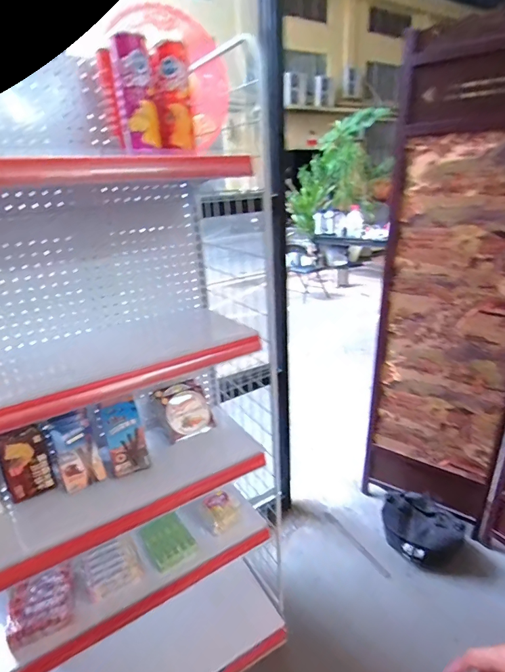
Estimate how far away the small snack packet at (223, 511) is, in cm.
109.7
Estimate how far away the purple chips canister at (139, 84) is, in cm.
72.4
